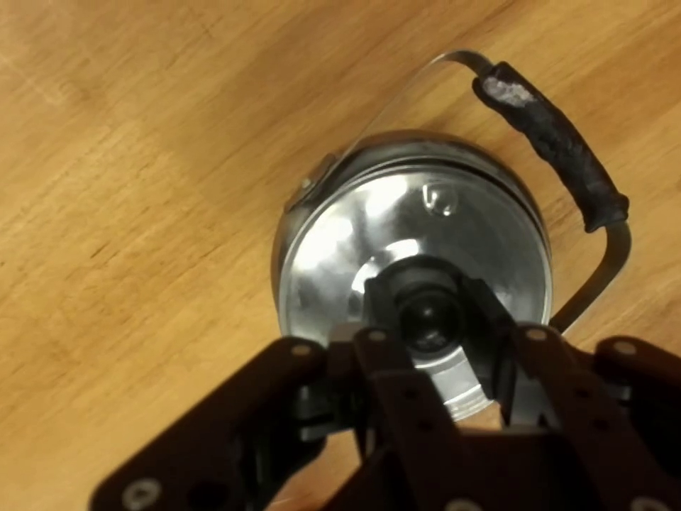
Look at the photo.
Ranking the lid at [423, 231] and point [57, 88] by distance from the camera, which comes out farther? point [57, 88]
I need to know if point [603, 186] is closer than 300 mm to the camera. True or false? True
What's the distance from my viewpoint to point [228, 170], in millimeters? 250
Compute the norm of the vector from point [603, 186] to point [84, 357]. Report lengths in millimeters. 255
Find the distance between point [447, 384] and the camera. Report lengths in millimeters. 185
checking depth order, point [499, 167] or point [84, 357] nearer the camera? point [499, 167]
